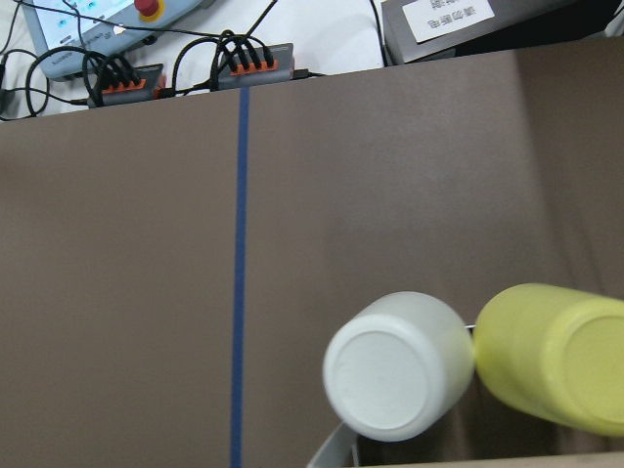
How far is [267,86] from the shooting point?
1.443 feet

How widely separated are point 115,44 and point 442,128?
1.465ft

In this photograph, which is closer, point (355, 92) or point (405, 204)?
point (405, 204)

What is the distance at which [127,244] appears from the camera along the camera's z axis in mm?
430

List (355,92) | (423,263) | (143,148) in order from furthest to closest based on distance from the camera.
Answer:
(143,148)
(355,92)
(423,263)

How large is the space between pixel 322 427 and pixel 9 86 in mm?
636

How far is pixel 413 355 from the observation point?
202 mm

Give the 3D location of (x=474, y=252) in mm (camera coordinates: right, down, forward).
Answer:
(130, 15, 362)

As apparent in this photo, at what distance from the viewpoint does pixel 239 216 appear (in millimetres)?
413

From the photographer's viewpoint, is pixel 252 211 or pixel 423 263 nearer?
pixel 423 263

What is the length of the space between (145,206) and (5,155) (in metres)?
0.188

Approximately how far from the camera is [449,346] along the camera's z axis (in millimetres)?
222

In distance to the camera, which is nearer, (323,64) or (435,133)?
(435,133)

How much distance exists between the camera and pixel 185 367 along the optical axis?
389mm

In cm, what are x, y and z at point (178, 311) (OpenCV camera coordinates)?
(-11.9, 6.9, 40.3)

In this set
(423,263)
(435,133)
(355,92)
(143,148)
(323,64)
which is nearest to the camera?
(423,263)

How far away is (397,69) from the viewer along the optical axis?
41.5 centimetres

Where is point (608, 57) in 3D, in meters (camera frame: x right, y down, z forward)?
(0.249, -0.149, 0.376)

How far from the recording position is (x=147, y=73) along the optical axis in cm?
57.5

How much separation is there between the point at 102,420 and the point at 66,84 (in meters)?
0.461

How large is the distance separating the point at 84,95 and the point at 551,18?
57.0 cm

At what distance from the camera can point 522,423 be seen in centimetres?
32.5

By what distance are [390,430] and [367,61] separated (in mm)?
448
